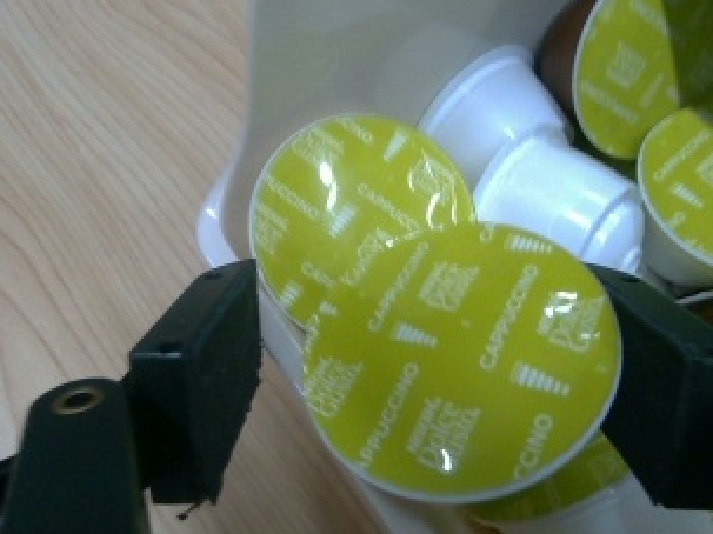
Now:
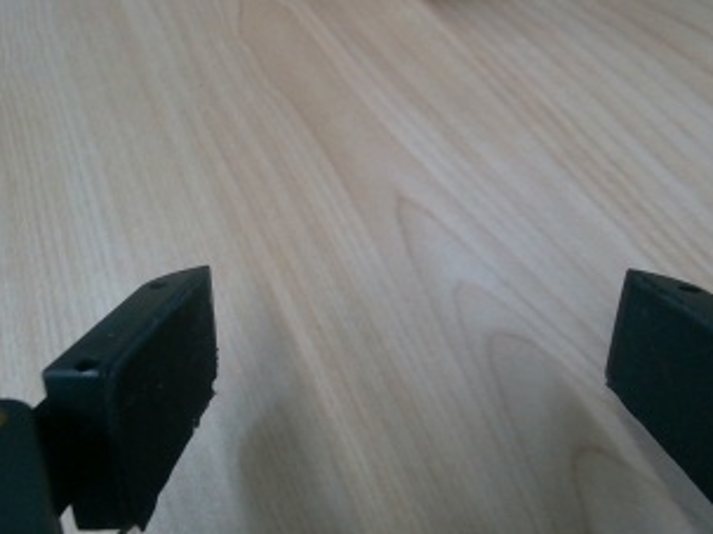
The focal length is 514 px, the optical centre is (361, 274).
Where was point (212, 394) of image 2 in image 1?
on the gripper
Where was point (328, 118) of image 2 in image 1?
out of view
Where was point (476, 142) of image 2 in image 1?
out of view
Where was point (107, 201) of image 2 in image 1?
out of view
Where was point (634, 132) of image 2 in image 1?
out of view
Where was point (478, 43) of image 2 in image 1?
out of view
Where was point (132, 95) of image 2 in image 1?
out of view
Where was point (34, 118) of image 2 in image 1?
out of view
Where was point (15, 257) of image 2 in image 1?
out of view
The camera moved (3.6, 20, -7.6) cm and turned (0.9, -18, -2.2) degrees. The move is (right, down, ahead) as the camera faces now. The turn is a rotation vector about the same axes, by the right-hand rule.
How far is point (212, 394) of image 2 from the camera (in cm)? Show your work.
Match in image 1: it moves with the camera, so can't triangulate
Estimated depth ≈ 11.1 cm
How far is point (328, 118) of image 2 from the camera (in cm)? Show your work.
Match in image 1: out of view, so can't triangulate
Estimated depth ≈ 16.5 cm
